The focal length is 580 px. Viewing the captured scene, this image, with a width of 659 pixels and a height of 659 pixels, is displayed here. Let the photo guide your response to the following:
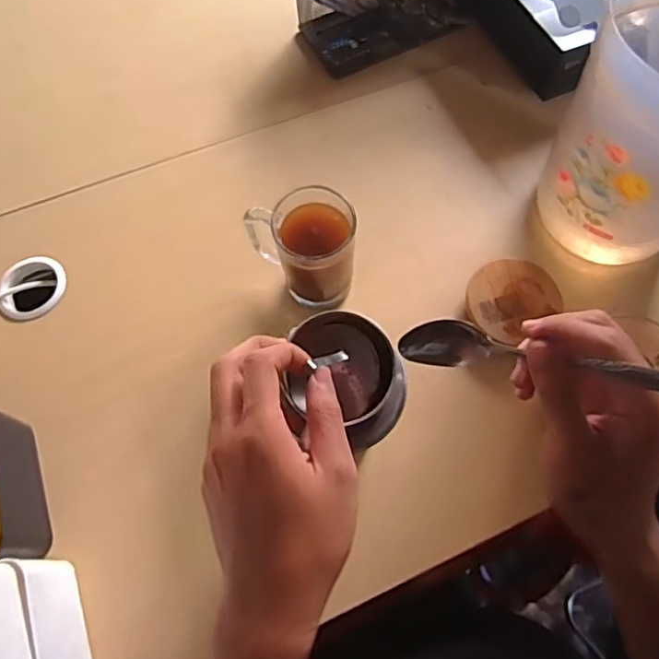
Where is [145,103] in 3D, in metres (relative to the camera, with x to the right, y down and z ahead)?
(-0.222, -0.274, 0.665)

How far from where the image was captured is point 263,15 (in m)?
0.707

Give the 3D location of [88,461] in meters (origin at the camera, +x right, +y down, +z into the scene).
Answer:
(-0.212, 0.109, 0.544)

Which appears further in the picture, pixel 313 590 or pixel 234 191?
pixel 234 191

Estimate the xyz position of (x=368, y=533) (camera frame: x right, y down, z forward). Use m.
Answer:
(0.033, 0.162, 0.508)

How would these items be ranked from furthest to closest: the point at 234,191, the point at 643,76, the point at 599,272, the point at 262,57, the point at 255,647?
the point at 262,57 > the point at 234,191 > the point at 599,272 > the point at 643,76 > the point at 255,647

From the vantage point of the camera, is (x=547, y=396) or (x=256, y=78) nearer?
(x=547, y=396)

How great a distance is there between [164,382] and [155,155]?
0.856 feet

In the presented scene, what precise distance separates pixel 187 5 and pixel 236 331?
46.1cm

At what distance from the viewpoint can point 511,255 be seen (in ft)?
1.887

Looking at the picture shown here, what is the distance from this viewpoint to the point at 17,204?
632 millimetres

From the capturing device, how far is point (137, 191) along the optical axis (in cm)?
62.9

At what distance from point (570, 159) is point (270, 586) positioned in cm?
40.0

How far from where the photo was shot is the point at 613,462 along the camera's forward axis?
315 mm

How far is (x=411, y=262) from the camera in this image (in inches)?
22.76

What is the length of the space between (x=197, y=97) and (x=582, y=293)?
49.1 centimetres

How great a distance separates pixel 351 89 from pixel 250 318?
307 millimetres

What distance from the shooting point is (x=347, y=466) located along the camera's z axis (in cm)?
34.1

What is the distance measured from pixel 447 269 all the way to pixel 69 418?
15.05 inches

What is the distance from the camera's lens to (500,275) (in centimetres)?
54.8

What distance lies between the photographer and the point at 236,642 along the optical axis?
325 mm

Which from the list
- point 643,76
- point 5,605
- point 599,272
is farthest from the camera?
point 599,272
